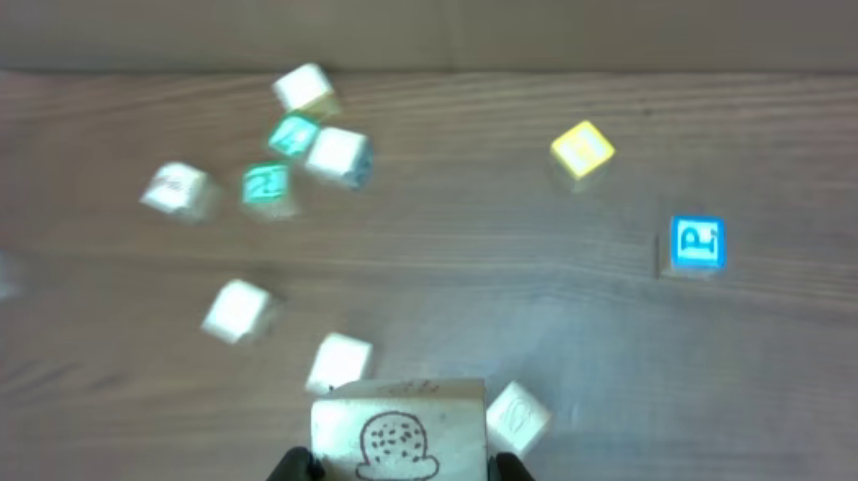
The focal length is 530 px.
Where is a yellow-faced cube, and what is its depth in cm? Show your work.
Location: (580, 149)
Edge pixels: (559, 172), (603, 138)
Size in pixels = √((603 - 559)² + (172 - 138)²) = 56 px
Real size ≈ 3.4 cm
Distance = focal length × real size / size in pixels = 530 × 3.4 / 56 = 32.2 cm
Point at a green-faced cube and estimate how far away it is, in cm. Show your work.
Location: (292, 138)
Edge pixels: (283, 155), (303, 114)
Size in pixels = √((303 - 283)² + (155 - 114)²) = 46 px
Real size ≈ 3.3 cm
Distance = focal length × real size / size in pixels = 530 × 3.3 / 46 = 38.0 cm
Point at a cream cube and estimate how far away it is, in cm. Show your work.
Location: (344, 354)
Edge pixels: (316, 359), (362, 375)
Size in pixels = √((362 - 316)² + (375 - 359)²) = 49 px
Real size ≈ 3.2 cm
Distance = focal length × real size / size in pixels = 530 × 3.2 / 49 = 34.6 cm
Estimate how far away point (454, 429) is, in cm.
8.5
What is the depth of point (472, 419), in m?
0.09
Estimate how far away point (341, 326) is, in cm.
37.0
